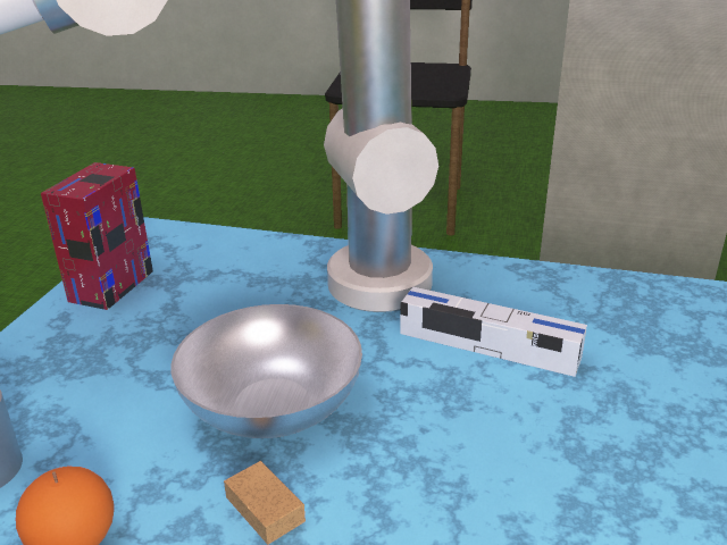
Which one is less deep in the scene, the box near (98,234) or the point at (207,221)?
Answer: The box near (98,234).
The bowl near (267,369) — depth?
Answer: 823 mm.
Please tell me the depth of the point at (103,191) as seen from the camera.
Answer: 902 mm.
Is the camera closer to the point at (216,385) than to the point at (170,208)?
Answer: Yes.
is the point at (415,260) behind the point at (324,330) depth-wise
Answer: Yes.
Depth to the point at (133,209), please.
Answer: 964 mm.
